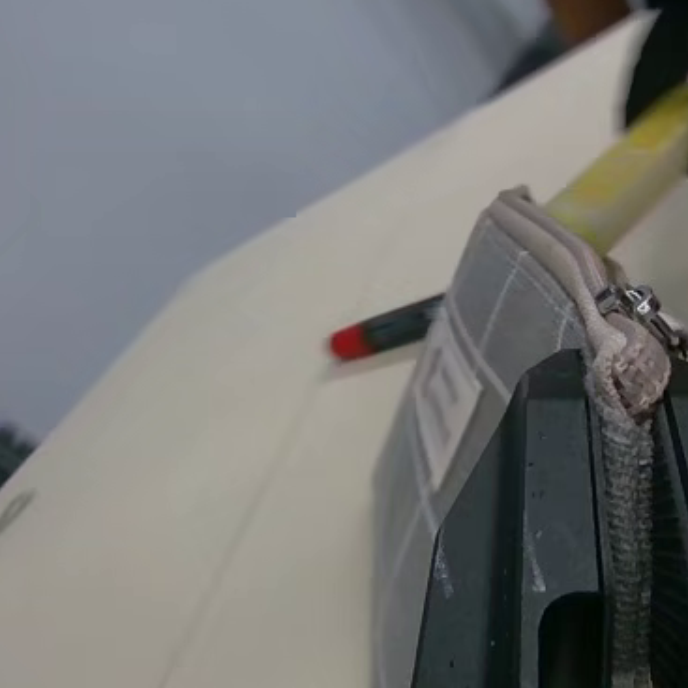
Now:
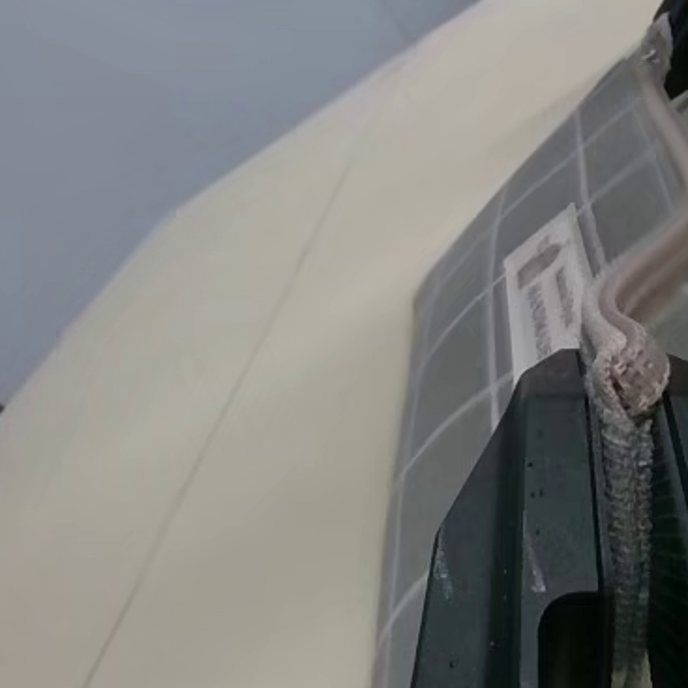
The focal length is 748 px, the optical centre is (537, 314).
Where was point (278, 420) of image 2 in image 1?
[334, 471]
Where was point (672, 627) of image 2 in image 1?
on the gripper
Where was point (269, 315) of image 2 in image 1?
[314, 371]
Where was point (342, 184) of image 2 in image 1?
[381, 249]
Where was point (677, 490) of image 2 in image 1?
on the gripper
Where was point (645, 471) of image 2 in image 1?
on the gripper
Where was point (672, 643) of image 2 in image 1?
on the gripper
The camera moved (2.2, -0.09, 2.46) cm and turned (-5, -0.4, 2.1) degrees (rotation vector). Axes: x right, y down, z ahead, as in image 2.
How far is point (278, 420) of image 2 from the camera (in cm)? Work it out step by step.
Same point in image 1: (334, 471)
Lens distortion: small
Corrected for the turn = (334, 471) rotated by (5, 0.4, -2.1) degrees = (347, 411)
Disparity in x = 347 - 278 = 69 px
Pixels from centre = 347 - 537 = -190 px
Depth = (focal length * move right - pixels from centre * move ahead) / disparity = (748 * 2.2 - (-190) * 2.46) / 69 = (1645.6 - (-467.4)) / 69 = 2113 / 69 = 30.6 cm
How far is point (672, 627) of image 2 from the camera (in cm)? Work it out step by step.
Same point in image 1: it moves with the camera, so can't triangulate
Depth: about 6.6 cm
